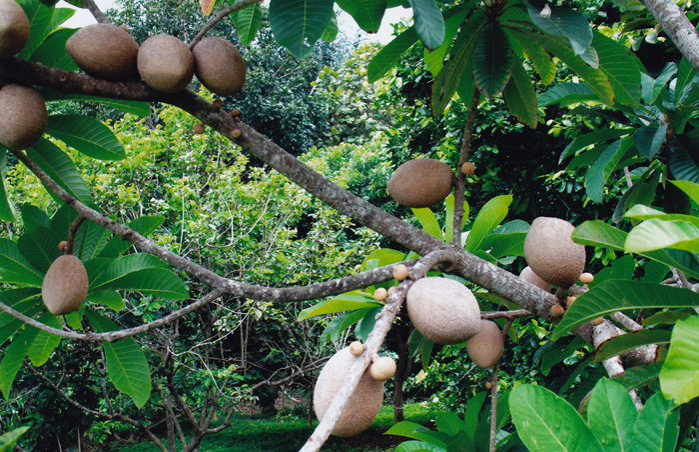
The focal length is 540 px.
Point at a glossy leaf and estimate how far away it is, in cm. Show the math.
Location: (86, 136)
Edges: (49, 119), (125, 153)
Span in the image = √((125 - 49)² + (153 - 119)²) = 83 px
Actual span ≈ 15.0 cm
Distance = focal length × actual span / span in the image = 540 × 15.0 / 83 = 97.6 cm
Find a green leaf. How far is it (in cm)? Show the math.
Location: (124, 362)
Edges: (88, 309), (146, 401)
Span in the image = √((146 - 88)² + (401 - 309)²) = 109 px
Actual span ≈ 22.4 cm
Distance = focal length × actual span / span in the image = 540 × 22.4 / 109 = 111.0 cm
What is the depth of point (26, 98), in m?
0.669
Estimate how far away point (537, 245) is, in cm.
63.3
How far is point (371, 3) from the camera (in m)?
0.722
